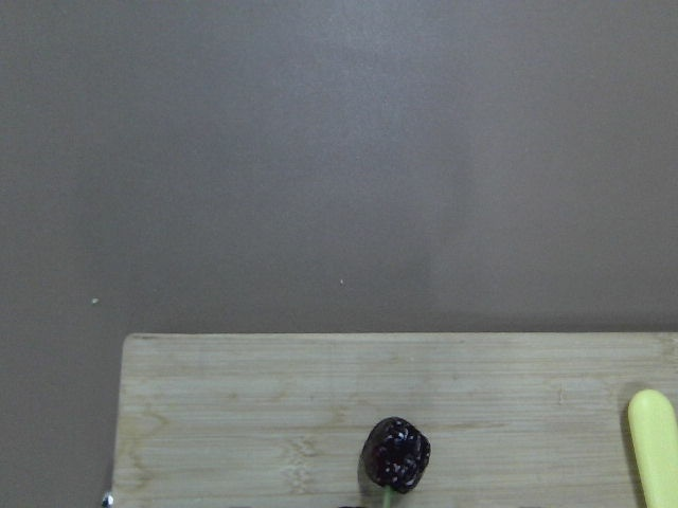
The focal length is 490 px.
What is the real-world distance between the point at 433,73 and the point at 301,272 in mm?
128

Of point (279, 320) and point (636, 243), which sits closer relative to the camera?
point (279, 320)

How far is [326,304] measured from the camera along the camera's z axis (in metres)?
0.23

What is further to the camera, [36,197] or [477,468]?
[36,197]

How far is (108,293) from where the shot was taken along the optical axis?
221 mm

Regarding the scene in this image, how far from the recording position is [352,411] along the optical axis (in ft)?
0.67

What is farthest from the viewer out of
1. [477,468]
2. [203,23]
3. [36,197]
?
[203,23]

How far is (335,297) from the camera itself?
0.759 ft

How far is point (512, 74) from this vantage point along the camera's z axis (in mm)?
265

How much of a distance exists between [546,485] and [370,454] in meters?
0.08

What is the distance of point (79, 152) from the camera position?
232 millimetres

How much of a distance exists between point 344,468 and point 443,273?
0.10m

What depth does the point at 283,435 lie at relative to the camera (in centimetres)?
20.1

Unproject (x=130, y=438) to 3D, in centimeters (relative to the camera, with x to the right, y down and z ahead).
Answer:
(-8.4, 7.4, 19.5)

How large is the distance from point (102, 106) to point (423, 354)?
0.631 ft

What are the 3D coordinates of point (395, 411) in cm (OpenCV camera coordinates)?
(2.3, 6.7, 20.7)

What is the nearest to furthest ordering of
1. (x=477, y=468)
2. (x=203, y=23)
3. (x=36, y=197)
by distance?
(x=477, y=468) < (x=36, y=197) < (x=203, y=23)

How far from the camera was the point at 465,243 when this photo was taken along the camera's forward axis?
0.24 meters

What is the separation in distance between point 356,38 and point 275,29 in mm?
42

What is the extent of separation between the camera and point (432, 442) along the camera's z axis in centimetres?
20.6

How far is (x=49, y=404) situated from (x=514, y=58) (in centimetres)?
28.5

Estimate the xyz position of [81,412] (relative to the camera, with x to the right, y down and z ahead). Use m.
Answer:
(-0.111, 0.069, 0.210)
